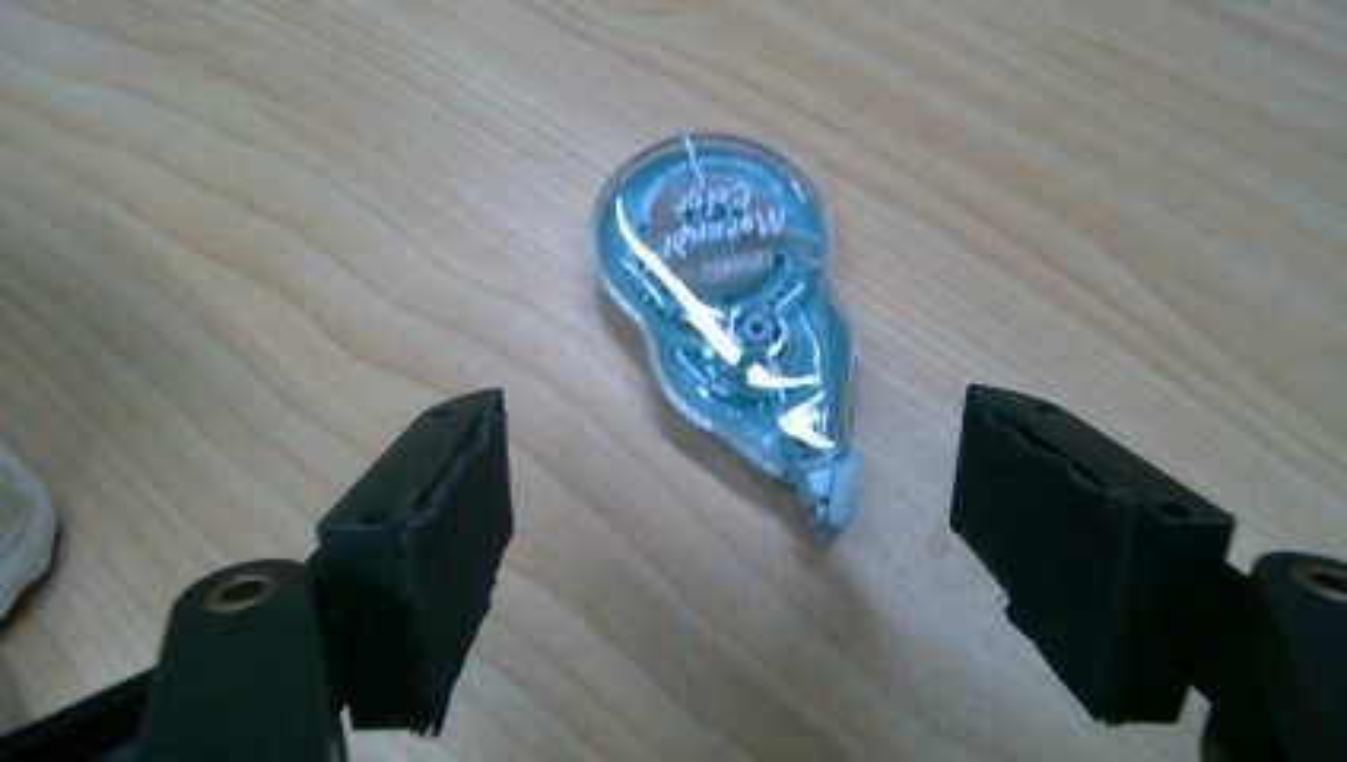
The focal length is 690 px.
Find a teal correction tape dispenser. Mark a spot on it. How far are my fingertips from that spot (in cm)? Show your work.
Where the fingertips would meet: at (727, 420), depth ≈ 11.2 cm
Teal correction tape dispenser: at (713, 252), depth ≈ 14.1 cm
Forward = object depth − fingertip depth = 14.1 − 11.2 = 2.9 cm
Right of the fingertips ≈ -0.1 cm
Down from the fingertips ≈ -3.3 cm
Total distance = √(forward² + right² + down²) = √(2.9² + (-0.1)² + (-3.3)²) = 4.4 cm
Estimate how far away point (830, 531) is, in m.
0.12
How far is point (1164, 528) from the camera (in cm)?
6.2
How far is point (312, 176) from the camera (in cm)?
16.7
